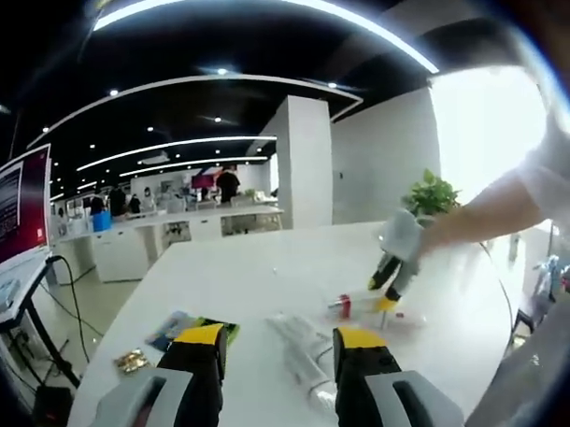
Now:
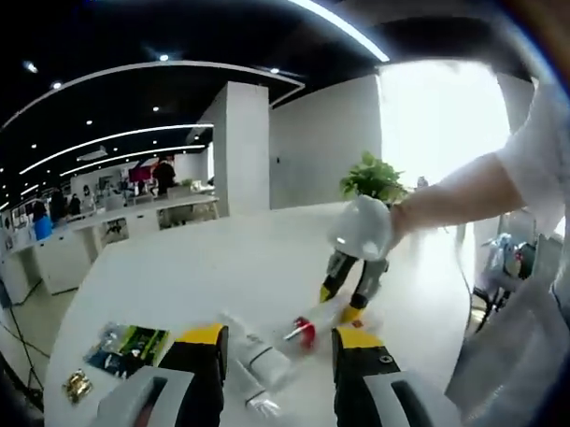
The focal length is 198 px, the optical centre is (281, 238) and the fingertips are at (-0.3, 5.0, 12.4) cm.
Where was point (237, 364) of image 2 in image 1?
[307, 358]
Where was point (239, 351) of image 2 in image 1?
[309, 347]
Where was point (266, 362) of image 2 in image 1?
[330, 357]
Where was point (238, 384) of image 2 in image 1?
[306, 374]
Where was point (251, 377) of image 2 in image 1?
[318, 368]
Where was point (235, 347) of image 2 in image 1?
[305, 343]
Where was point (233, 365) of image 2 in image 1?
[301, 359]
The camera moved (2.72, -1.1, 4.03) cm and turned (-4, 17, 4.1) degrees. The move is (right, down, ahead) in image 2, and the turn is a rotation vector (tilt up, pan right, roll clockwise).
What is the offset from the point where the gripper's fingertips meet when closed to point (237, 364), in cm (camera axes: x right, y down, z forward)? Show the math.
In image 1: (307, 358)
Lens distortion: too large to triangulate
Depth by eye ≈ 20.0 cm
Right of the camera ≈ -5.3 cm
Down from the camera ≈ 15.3 cm
From the fingertips = (right, down, depth) - fingertips = (-5.3, 15.3, 20.0) - (-0.3, 5.0, 12.4) = (-5.0, 10.3, 7.6) cm
Between the fingers? no
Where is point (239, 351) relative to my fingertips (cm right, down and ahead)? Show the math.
In image 1: (309, 347)
Lens distortion: too large to triangulate
Depth by eye ≈ 22.3 cm
Right of the camera ≈ -5.4 cm
Down from the camera ≈ 14.8 cm
From the fingertips = (right, down, depth) - fingertips = (-5.4, 14.8, 22.3) - (-0.3, 5.0, 12.4) = (-5.1, 9.8, 9.9) cm
Between the fingers? no
